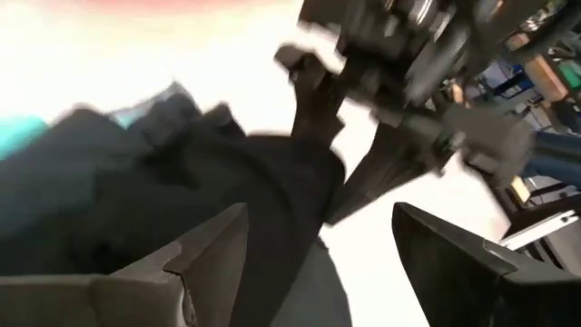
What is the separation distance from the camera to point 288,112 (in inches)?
16.36

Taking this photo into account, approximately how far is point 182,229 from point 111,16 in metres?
0.289

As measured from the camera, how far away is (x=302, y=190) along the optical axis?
22.7 centimetres

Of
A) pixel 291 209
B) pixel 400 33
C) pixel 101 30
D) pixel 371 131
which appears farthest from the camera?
pixel 371 131

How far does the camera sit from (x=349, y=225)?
0.395 meters

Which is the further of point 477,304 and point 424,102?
point 424,102

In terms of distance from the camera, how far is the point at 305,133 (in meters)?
0.226

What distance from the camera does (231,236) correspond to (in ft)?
0.284

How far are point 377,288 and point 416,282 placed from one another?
0.321 meters

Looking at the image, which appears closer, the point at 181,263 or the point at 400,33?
the point at 181,263

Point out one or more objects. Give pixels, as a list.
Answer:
- black cloth [136,200]

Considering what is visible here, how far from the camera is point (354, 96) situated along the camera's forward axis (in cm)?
20.3

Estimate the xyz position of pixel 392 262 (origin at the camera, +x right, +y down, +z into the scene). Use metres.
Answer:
(0.138, 0.134, 0.407)

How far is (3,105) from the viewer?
251 millimetres

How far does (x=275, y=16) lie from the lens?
47.3 cm

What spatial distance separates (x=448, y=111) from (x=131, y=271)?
6.81 inches

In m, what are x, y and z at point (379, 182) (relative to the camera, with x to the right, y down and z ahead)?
(0.055, 0.010, 0.187)
